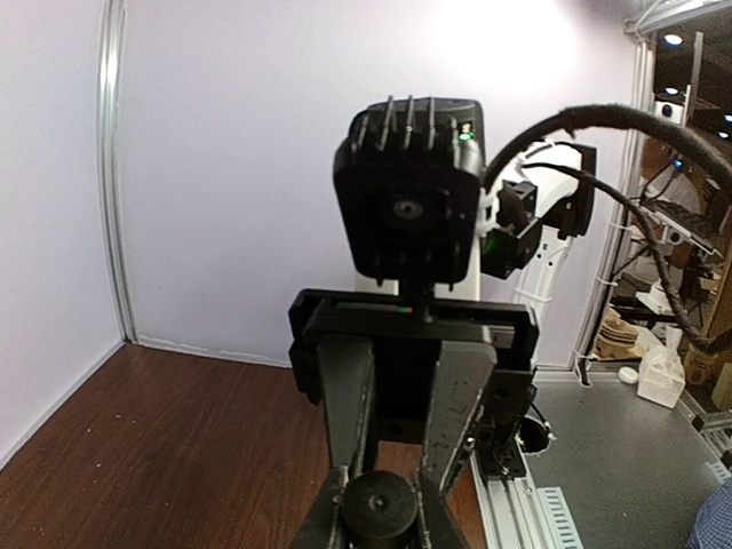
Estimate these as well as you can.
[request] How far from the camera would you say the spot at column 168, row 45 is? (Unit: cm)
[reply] 56.0
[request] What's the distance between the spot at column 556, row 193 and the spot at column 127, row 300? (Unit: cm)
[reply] 84.5
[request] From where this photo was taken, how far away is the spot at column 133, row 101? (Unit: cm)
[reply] 59.9
